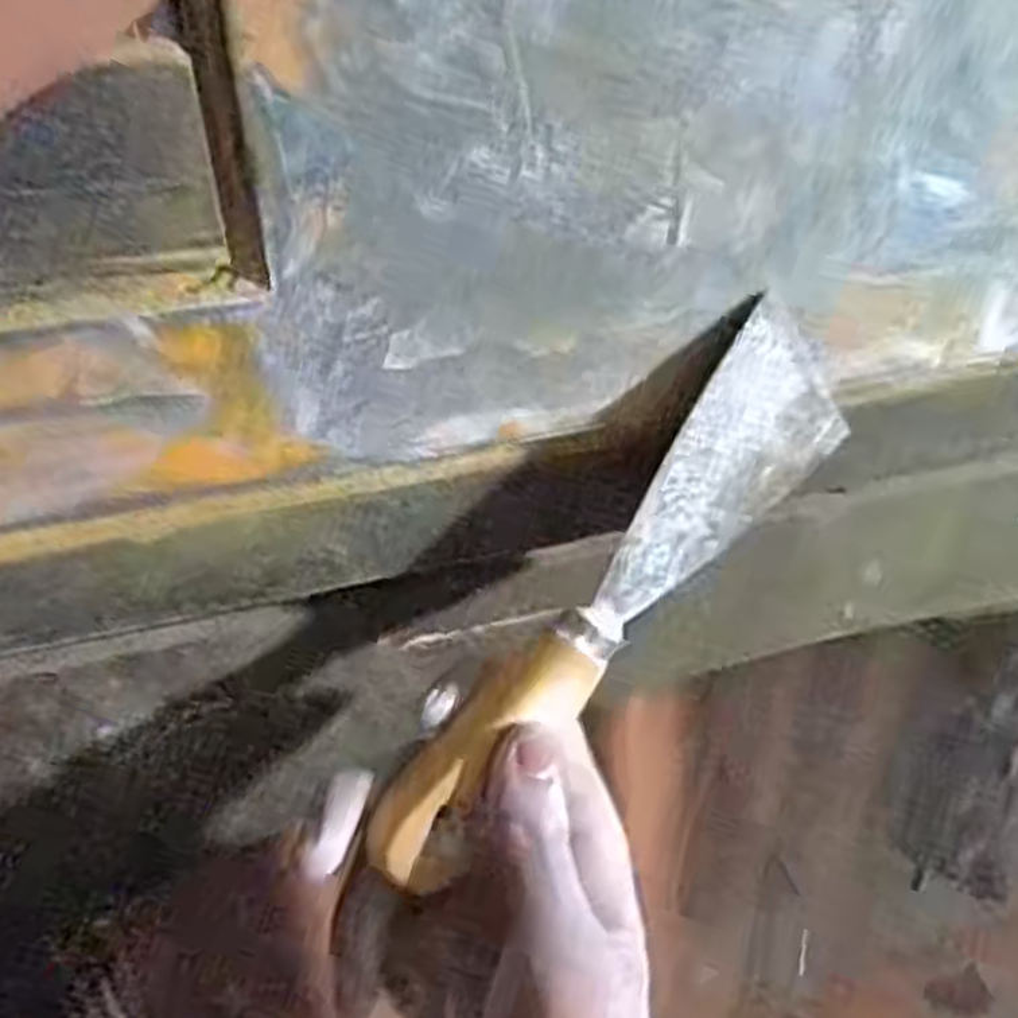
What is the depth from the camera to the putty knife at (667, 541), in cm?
24.8
